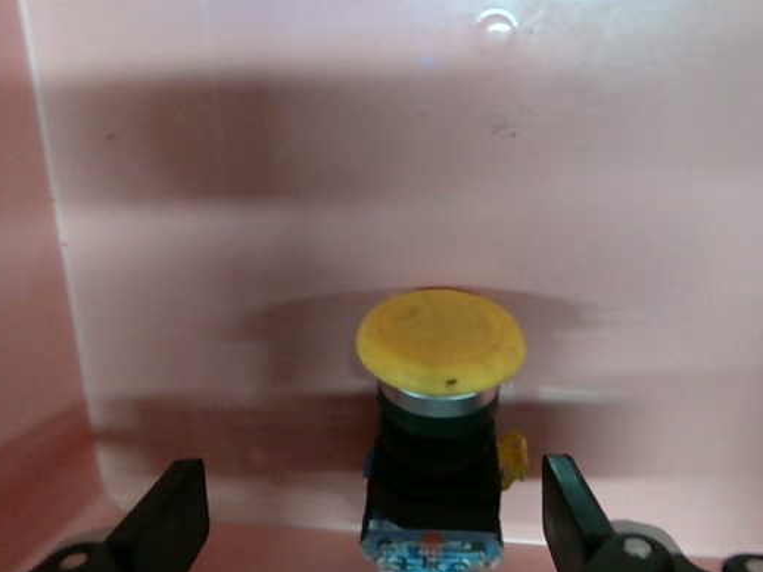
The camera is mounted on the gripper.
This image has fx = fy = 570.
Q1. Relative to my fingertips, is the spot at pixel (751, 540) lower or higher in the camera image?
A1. Lower.

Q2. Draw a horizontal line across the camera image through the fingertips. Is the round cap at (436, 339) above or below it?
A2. Above.

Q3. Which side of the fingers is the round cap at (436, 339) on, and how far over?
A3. Right 1.6cm.

